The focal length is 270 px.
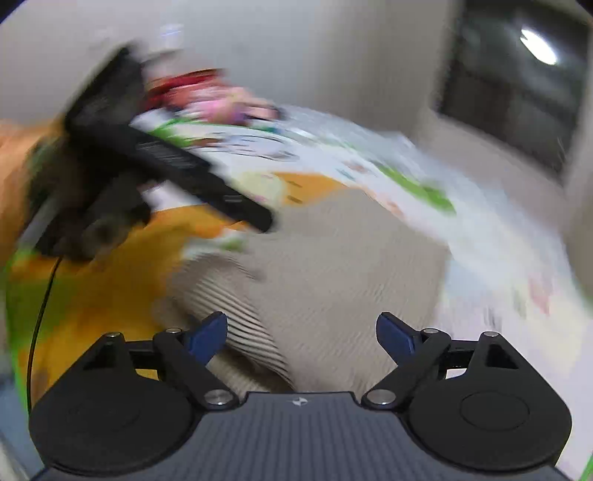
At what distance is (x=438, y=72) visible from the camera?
1652 mm

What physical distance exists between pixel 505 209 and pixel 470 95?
1.53m

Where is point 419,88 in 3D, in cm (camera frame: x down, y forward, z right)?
(-134.2, 181.3, 99.1)

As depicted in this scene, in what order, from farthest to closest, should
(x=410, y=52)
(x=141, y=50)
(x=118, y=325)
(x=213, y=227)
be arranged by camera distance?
1. (x=410, y=52)
2. (x=141, y=50)
3. (x=213, y=227)
4. (x=118, y=325)

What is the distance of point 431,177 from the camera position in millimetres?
809

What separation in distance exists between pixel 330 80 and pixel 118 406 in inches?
90.98

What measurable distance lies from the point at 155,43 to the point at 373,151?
1.29m

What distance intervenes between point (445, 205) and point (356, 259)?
0.45 m

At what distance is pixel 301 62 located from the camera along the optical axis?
1.63 m

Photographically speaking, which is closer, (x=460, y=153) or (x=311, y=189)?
(x=311, y=189)

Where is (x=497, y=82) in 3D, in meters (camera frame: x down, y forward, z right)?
(-1.345, 1.442, 1.580)

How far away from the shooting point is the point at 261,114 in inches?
40.02

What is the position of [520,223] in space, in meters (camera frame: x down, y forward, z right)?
(-0.099, 0.728, 0.771)

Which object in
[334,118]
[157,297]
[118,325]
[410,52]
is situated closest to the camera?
[118,325]

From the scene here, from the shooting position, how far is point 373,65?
2.01 m

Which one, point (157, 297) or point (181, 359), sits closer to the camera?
point (181, 359)

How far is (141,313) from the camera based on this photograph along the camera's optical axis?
195mm

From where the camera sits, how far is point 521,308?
1.004ft

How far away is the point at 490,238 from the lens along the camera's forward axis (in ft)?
1.59

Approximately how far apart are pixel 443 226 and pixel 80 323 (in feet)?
1.81

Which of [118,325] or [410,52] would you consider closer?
[118,325]

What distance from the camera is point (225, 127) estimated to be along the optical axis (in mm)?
705

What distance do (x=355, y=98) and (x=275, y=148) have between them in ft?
6.38
